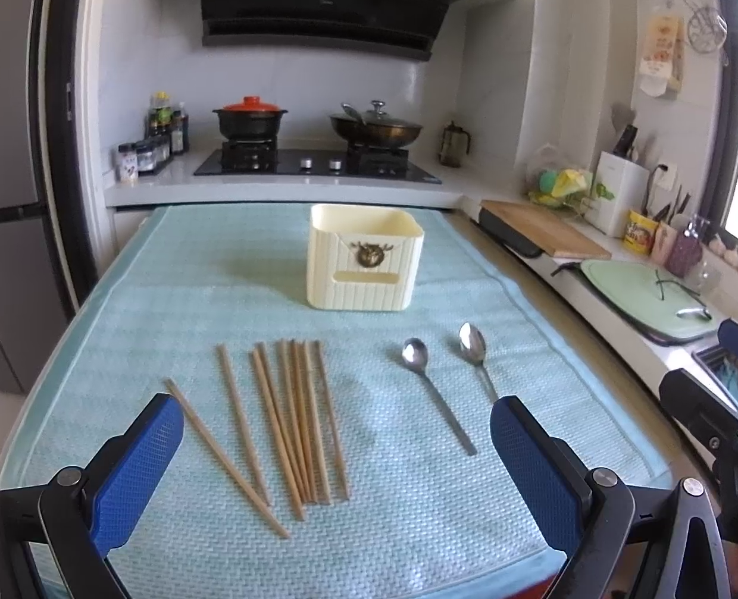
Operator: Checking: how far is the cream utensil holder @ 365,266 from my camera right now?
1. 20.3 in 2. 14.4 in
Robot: 1.
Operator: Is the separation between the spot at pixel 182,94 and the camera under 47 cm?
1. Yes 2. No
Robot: 2.
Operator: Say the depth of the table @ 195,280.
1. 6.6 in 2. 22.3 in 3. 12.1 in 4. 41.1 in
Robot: 2.
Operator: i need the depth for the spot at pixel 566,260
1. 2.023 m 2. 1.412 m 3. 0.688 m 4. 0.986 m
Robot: 3.
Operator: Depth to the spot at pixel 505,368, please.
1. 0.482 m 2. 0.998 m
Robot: 1.
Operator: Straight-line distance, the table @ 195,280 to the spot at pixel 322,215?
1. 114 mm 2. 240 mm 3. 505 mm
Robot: 2.
